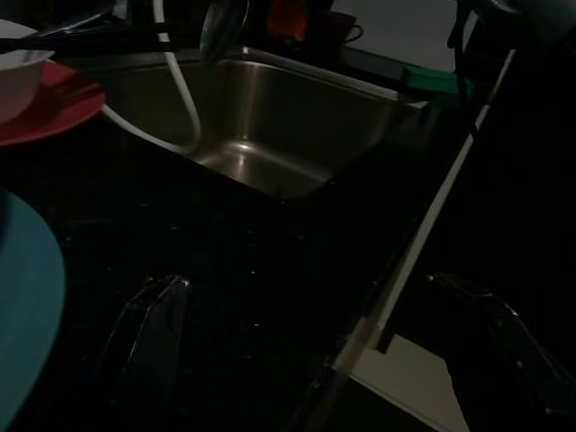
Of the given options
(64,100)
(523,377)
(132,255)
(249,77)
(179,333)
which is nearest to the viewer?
(523,377)

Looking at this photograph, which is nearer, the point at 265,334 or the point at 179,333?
the point at 179,333

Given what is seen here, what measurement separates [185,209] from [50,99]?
0.506 ft

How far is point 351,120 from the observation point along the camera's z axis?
2.395 ft

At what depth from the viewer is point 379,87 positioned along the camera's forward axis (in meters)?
0.71

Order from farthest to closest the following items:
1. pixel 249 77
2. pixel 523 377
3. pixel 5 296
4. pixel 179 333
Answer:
pixel 249 77 > pixel 5 296 > pixel 179 333 > pixel 523 377

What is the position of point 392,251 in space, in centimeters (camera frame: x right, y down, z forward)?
(6.2, 2.1, 25.1)

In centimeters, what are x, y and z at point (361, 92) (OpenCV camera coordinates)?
(12.4, -20.8, 70.7)

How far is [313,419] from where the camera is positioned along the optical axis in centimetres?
16.3

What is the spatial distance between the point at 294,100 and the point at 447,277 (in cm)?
70.3

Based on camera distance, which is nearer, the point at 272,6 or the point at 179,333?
the point at 179,333

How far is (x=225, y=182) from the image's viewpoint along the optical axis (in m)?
0.28

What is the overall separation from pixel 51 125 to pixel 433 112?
48.1 cm

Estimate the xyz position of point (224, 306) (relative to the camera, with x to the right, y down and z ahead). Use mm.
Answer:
(-28, 40, 185)

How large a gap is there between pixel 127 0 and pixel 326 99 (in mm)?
347

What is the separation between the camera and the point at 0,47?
0.25m

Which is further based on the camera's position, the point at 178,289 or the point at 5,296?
the point at 5,296

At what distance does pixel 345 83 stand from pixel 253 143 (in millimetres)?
205

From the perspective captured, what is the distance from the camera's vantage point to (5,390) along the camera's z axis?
11.9 centimetres

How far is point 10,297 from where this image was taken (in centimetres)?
14.8

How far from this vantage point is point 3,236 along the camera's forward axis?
0.17m

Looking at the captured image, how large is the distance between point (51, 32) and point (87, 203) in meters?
0.14

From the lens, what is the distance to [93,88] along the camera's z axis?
0.32 metres
